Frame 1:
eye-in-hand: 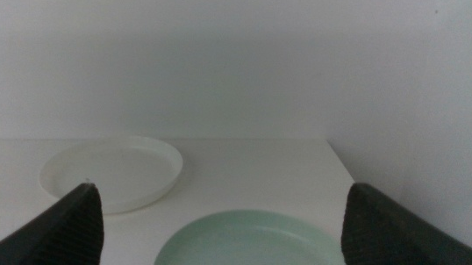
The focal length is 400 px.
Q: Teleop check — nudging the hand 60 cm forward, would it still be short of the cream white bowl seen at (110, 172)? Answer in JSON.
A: {"result": false}
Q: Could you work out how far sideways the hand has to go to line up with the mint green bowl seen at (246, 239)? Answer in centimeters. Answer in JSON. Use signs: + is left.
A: {"left_cm": -3.9}
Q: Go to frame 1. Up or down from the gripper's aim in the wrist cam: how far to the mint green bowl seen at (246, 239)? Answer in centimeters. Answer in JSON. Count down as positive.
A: {"down_cm": 20.8}
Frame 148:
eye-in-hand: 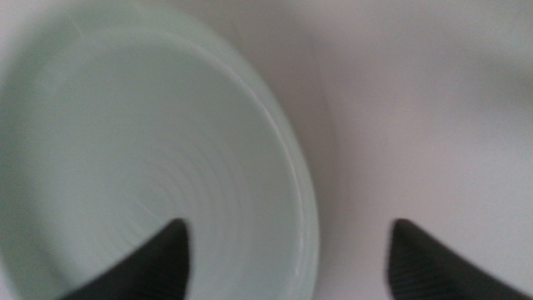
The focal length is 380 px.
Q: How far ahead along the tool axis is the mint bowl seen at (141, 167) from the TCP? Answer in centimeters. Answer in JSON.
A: {"result_cm": 8.0}
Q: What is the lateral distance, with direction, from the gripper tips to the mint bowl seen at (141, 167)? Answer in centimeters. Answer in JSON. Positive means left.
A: {"left_cm": 7.2}
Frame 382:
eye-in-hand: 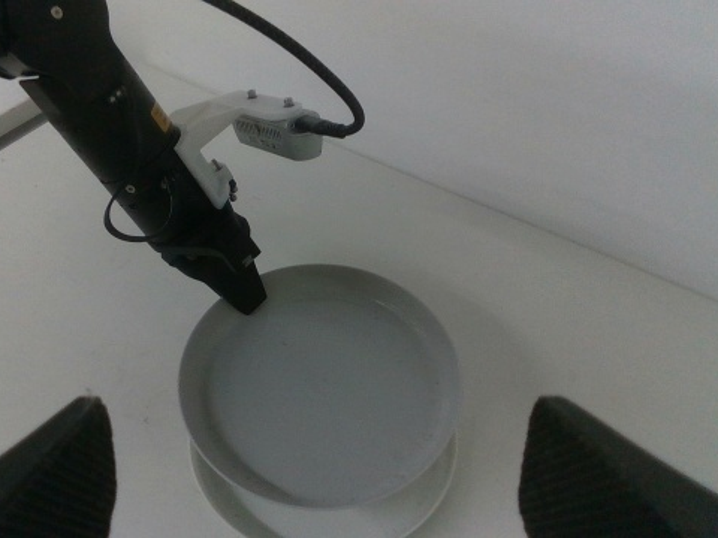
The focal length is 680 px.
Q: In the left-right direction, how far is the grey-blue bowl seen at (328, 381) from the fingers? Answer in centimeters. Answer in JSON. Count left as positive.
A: {"left_cm": -2.6}
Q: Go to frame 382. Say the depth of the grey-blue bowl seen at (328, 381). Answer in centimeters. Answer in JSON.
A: {"result_cm": 51.0}
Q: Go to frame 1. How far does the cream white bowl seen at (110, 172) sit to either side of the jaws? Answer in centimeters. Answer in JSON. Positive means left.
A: {"left_cm": 13.4}
